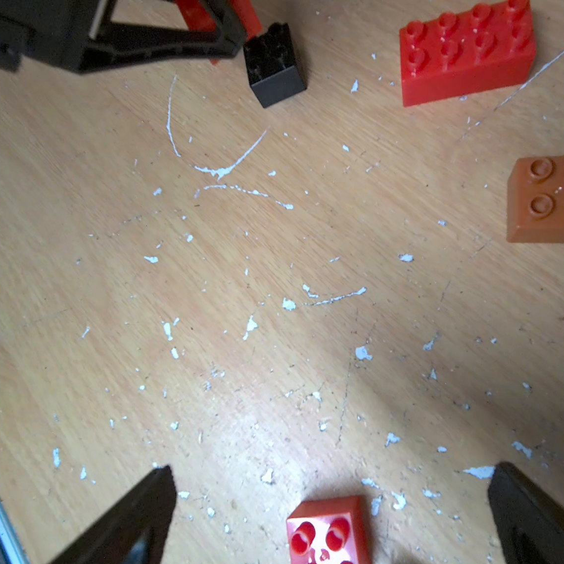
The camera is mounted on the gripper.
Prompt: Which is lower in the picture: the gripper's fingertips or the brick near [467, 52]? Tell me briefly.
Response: The gripper's fingertips are lower in the picture.

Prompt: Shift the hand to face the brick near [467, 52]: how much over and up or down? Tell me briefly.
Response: 7 cm right and 11 cm up, then it's aligned.

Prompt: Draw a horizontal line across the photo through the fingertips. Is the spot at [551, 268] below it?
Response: No.

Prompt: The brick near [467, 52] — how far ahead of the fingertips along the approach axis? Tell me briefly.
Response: Something like 14 cm.

